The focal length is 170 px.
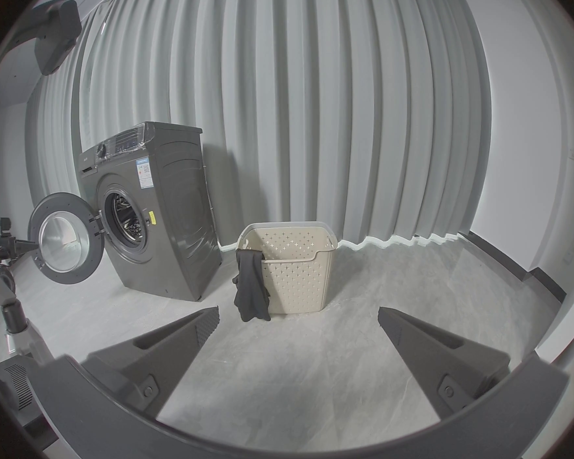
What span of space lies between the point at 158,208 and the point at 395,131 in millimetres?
1335

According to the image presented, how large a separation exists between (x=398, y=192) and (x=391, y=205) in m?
0.11

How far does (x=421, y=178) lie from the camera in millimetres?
968

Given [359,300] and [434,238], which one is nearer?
[359,300]

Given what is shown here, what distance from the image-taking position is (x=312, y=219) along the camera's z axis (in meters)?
1.17

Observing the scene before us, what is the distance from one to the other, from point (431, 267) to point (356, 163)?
870 millimetres

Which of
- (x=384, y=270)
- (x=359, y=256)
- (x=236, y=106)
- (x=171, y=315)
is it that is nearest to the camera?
(x=171, y=315)

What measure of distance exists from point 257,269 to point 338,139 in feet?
2.80

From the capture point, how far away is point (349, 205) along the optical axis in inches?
44.28

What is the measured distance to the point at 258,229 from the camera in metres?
0.81

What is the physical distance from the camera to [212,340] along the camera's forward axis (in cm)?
60.7

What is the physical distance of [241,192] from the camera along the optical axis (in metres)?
1.05

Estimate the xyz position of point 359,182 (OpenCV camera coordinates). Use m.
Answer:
(0.474, -0.309, 1.029)

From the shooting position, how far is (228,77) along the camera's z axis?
0.76 meters

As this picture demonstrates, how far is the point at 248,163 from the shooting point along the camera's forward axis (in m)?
1.01

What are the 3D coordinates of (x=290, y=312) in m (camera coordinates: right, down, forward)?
(0.012, 0.373, 0.721)

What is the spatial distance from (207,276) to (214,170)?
2.145 ft

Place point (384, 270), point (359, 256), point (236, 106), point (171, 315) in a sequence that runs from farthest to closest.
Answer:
point (359, 256) → point (384, 270) → point (236, 106) → point (171, 315)

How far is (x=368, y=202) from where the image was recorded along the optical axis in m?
1.08

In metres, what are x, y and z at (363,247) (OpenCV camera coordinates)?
(0.572, 0.140, 1.198)

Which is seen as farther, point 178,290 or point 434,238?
point 434,238

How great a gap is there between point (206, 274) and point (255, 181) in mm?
651

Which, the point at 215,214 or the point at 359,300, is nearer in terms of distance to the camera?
the point at 359,300
